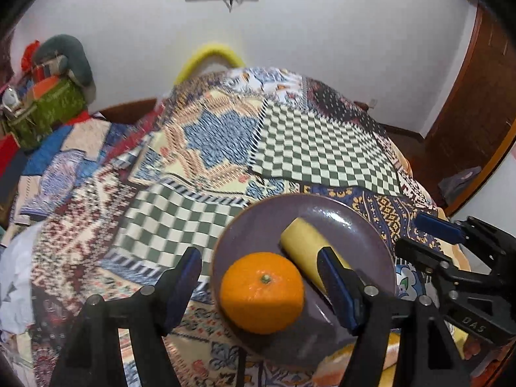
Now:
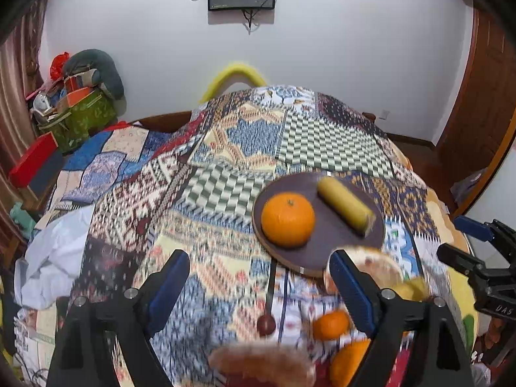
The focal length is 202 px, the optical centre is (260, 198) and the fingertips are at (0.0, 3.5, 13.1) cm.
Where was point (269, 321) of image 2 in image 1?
out of view
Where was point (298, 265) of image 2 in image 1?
[276, 361]
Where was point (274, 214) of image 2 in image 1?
[241, 297]
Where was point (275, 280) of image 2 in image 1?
[245, 371]
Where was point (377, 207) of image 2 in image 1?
[386, 246]
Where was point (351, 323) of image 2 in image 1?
out of view
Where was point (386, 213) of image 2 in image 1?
[395, 253]
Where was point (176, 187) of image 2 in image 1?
[112, 222]
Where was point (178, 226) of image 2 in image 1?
[110, 290]
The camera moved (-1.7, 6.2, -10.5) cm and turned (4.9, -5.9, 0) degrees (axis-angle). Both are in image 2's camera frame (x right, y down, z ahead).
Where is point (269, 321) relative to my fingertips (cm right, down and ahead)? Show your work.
Same point in image 1: out of view, so can't triangulate
Depth ~ 17.1 cm
Right of the camera ~ 0.9 cm
Down from the camera ~ 12.1 cm
From the fingertips = (right, down, depth) - fingertips = (0.9, 12.1, 17.1) - (0.0, 3.5, 13.1) = (0.9, 8.6, 4.0) cm
Would closing now pinch that exact spot? no
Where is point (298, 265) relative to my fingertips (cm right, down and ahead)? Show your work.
Same point in image 1: (276, 361)
Lens distortion: too large to triangulate
Depth ~ 21.1 cm
Right of the camera ~ 4.2 cm
Down from the camera ~ 7.4 cm
From the fingertips = (right, down, depth) - fingertips = (4.2, 7.4, 21.1) - (0.0, 3.5, 13.1) = (4.2, 3.9, 8.0) cm
Would closing now pinch that exact spot? no
